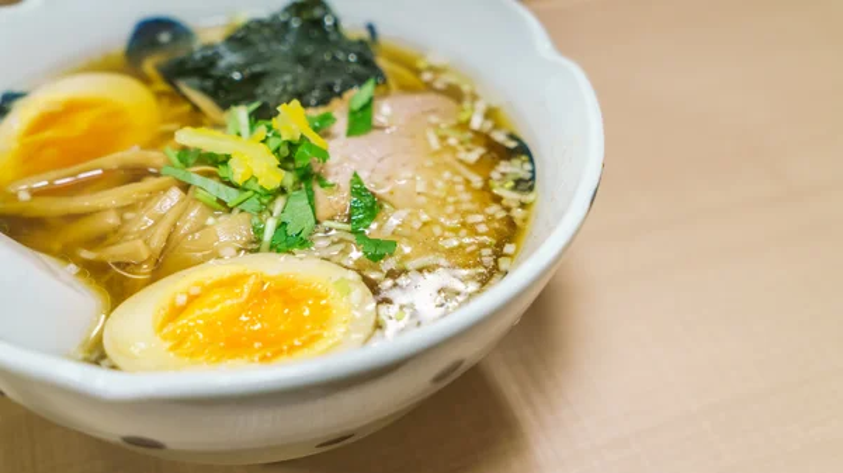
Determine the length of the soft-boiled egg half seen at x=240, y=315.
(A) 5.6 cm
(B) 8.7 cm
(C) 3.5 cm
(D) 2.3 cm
A
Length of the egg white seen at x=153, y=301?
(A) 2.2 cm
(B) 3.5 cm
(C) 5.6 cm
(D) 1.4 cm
C
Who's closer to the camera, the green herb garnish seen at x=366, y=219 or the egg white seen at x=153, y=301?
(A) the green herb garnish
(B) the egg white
B
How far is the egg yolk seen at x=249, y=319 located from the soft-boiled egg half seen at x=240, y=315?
0.2 cm
